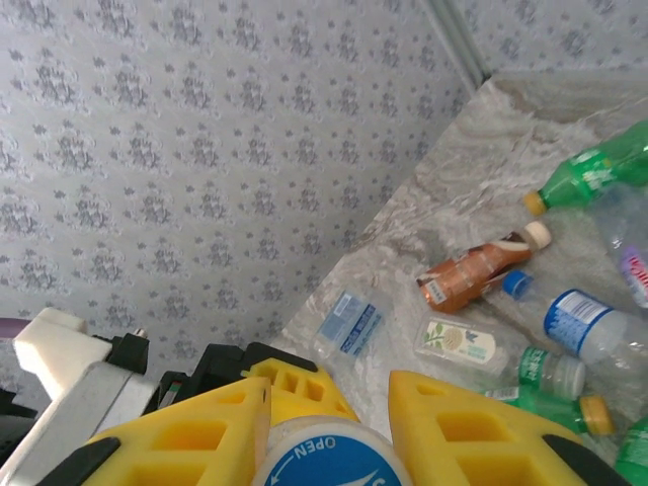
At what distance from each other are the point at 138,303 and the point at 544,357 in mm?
576

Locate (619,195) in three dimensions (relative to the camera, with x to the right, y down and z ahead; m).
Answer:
(0.305, -0.049, 0.407)

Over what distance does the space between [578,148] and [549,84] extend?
167mm

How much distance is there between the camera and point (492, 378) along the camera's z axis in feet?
1.31

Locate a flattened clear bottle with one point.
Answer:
(347, 322)

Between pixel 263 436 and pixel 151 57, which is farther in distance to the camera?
pixel 151 57

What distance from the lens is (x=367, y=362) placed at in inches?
21.85

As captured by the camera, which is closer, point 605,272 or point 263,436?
point 263,436

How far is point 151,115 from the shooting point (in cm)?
55.9

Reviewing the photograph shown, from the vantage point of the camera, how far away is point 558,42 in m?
0.61

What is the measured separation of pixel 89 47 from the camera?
501 mm

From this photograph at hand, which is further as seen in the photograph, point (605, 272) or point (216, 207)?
point (216, 207)

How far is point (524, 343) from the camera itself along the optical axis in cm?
41.7

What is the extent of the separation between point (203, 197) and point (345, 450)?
604 mm

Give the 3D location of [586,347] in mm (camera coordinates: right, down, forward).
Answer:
(232, 93, 347)

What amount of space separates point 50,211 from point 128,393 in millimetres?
532

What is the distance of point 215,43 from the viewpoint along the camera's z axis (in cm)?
56.6

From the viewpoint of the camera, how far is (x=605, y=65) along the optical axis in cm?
58.8
